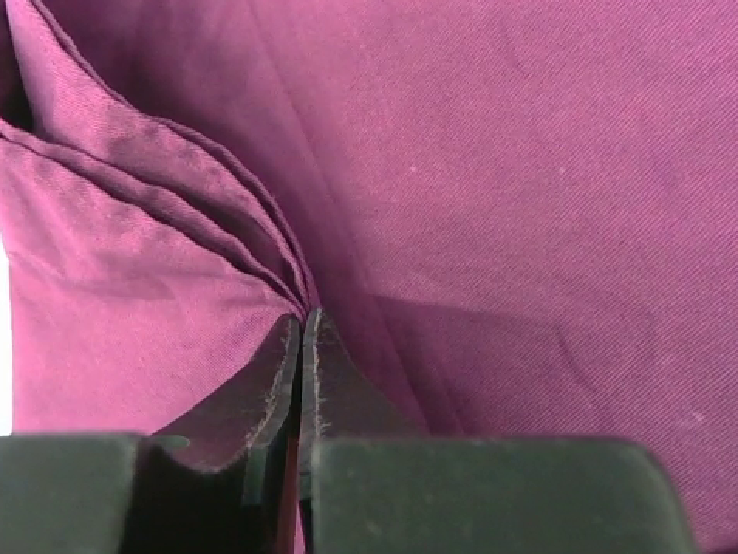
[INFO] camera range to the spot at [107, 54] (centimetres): 16
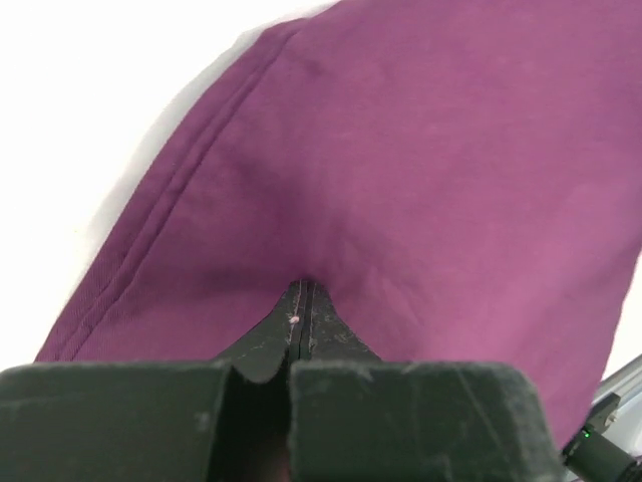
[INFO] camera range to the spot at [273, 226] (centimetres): 15
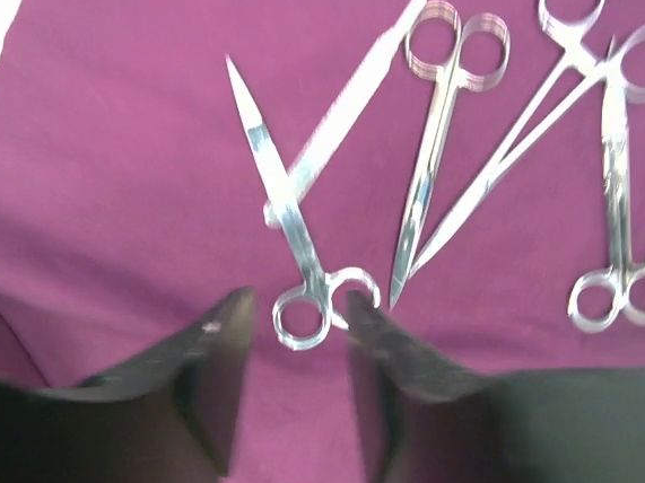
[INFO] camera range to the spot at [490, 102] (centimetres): 20
